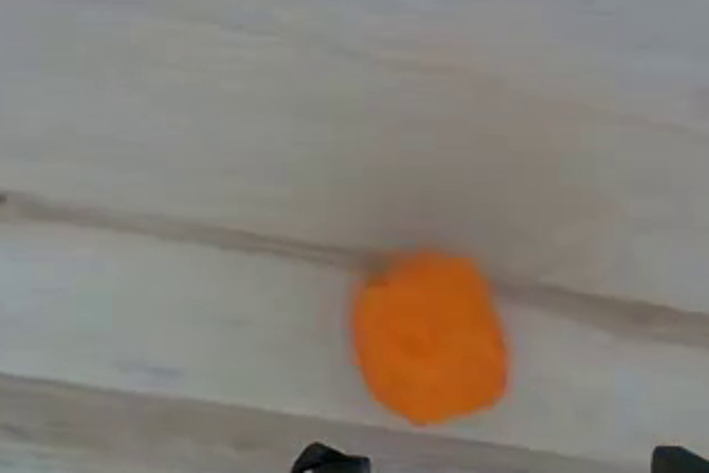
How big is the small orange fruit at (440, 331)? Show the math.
Physical size ≈ 3.6 cm
Endpoints: (355, 353), (499, 317)
Size in the image = √((499 - 355)² + (353 - 317)²) = 148 px
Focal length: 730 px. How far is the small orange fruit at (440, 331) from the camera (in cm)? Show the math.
Distance from the camera = focal length × physical size / size in the image = 730 × 3.6 / 148 = 17.8 cm
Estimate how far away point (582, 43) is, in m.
0.180
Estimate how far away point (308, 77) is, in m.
0.176
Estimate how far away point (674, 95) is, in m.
0.186
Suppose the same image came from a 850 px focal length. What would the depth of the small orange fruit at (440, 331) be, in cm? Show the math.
Distance from the camera = focal length × physical size / size in the image = 850 × 3.6 / 148 = 20.7 cm
